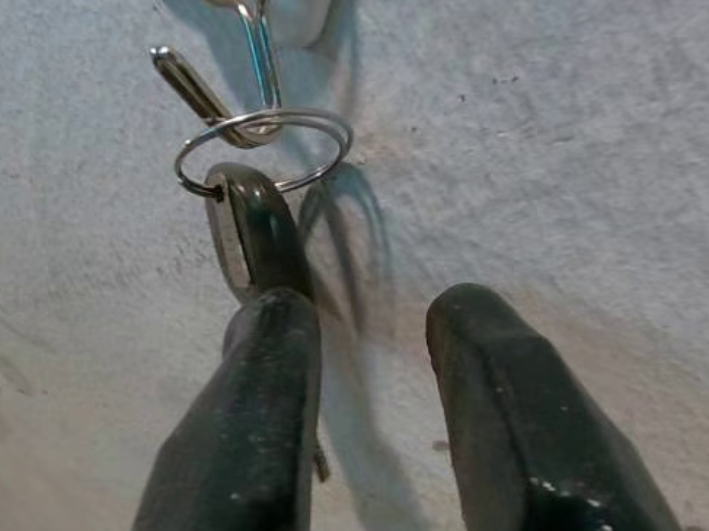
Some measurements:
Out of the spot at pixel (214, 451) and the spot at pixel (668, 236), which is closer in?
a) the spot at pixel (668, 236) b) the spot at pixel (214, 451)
b
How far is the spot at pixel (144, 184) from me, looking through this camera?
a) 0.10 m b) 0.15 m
b
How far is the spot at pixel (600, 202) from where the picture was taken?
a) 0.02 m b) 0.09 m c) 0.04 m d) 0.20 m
b
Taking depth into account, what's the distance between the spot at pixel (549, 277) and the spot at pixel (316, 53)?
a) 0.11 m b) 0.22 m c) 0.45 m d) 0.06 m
d
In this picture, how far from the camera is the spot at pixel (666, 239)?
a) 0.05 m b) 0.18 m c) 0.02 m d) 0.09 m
d
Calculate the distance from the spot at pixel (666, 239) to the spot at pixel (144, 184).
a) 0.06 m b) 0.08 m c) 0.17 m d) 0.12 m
d
